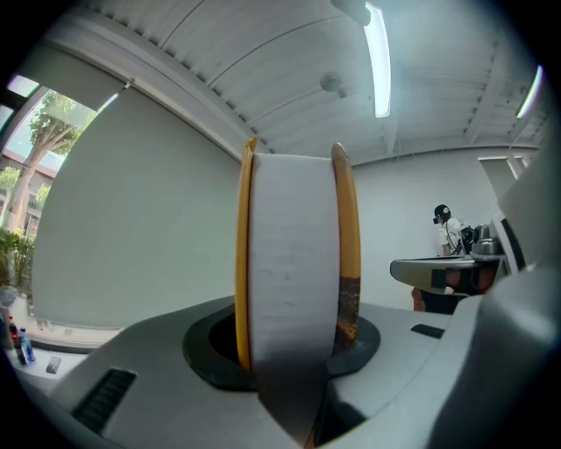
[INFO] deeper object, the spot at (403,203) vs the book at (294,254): spot at (403,203)
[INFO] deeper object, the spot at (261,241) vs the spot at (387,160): spot at (387,160)
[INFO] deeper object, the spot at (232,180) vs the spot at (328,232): spot at (232,180)
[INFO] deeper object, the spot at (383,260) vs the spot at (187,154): spot at (383,260)
